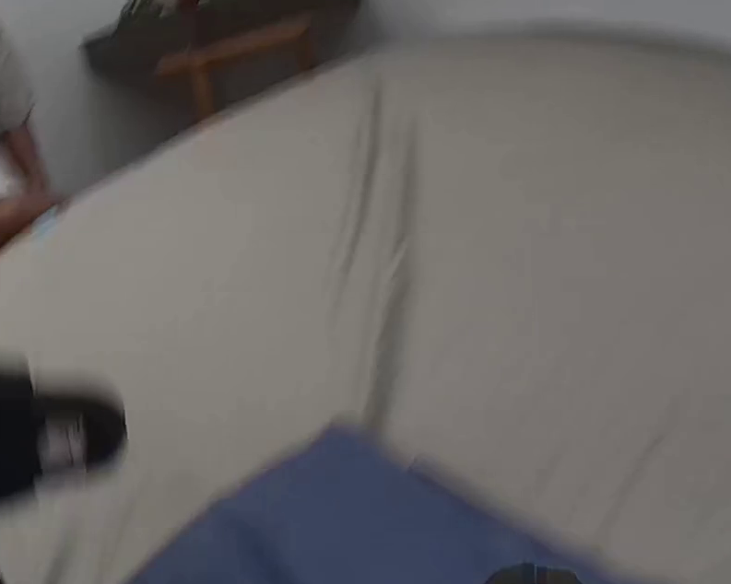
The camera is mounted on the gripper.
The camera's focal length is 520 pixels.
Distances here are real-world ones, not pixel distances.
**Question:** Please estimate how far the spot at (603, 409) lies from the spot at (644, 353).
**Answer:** 0.061m

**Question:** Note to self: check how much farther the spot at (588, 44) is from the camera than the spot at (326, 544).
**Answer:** 0.838m

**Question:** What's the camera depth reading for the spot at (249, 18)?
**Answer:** 1.358m

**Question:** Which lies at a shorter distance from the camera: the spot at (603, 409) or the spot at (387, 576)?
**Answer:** the spot at (387, 576)

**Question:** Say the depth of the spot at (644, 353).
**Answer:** 0.323m

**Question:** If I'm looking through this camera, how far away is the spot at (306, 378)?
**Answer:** 0.386m

